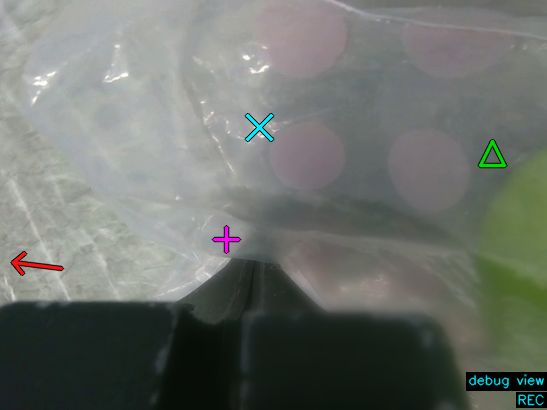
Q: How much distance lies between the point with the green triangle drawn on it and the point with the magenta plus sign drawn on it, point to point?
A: Looks like 10.8 cm.
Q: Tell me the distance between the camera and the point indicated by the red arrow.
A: Somewhere near 20.1 cm.
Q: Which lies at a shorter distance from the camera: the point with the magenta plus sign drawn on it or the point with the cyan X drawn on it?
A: The point with the cyan X drawn on it is nearer the lens.
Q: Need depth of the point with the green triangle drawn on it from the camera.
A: Around 11.0 cm.
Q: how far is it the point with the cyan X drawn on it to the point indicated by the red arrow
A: It's about 18.4 cm.
